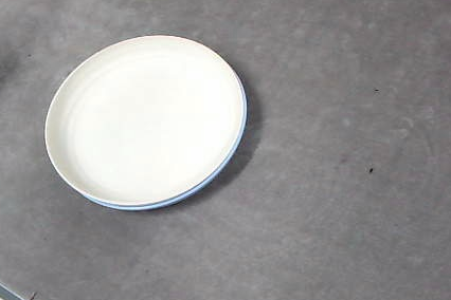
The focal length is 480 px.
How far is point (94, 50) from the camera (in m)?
0.579
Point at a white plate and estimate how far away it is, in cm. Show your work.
Position in the image: (146, 118)
Opposite edges: (77, 189), (214, 53)
Apparent span = sqrt((214 - 77)^2 + (189 - 53)^2) = 193 px
Real span ≈ 19.6 cm
Distance = focal length * real span / apparent span = 480 * 19.6 / 193 = 48.7 cm
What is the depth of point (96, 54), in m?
0.524
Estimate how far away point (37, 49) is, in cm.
60.6
